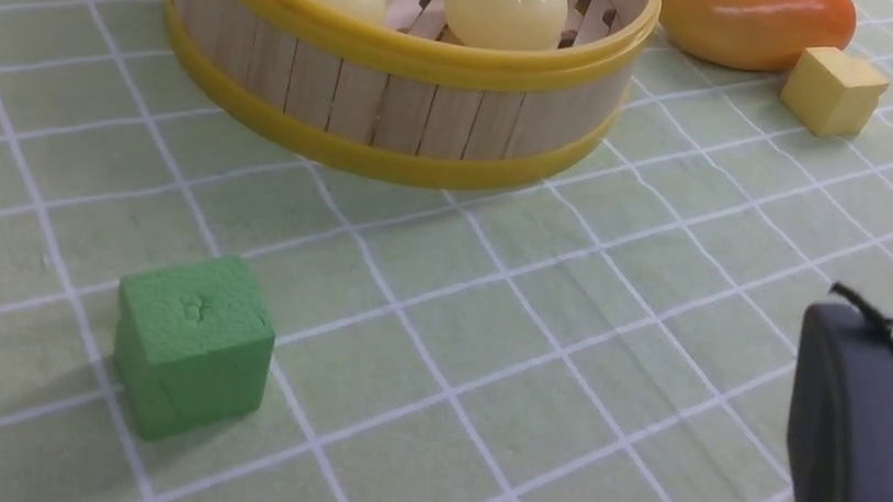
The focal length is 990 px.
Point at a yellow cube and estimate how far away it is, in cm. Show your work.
Location: (832, 90)
Edges: (793, 70), (871, 116)
Size in the image = √((871 − 793)² + (116 − 70)²) = 91 px
Actual size ≈ 4.8 cm
Depth = focal length × actual size ÷ size in the image = 990 × 4.8 ÷ 91 = 52.2 cm
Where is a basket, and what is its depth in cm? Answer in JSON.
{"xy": [422, 112], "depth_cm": 38.3}
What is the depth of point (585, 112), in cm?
42.4
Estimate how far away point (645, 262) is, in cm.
40.8
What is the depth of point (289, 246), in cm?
35.6
